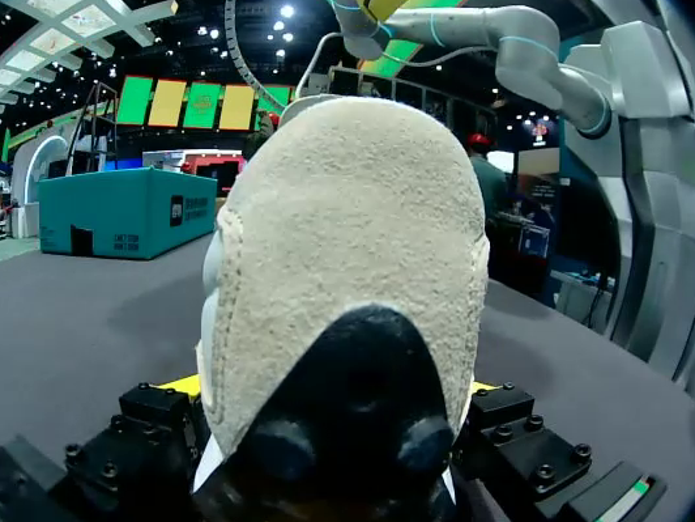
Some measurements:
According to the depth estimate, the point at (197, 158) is four hundred thirty-six centimetres from the camera.
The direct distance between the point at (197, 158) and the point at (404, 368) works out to five hundred forty-eight centimetres.
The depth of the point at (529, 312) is thirty-one centimetres.
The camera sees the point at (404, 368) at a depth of five centimetres.
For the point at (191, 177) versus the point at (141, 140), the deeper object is the point at (141, 140).
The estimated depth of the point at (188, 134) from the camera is four hundred seventeen centimetres.
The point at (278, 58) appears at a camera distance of three hundred eighty-five centimetres.
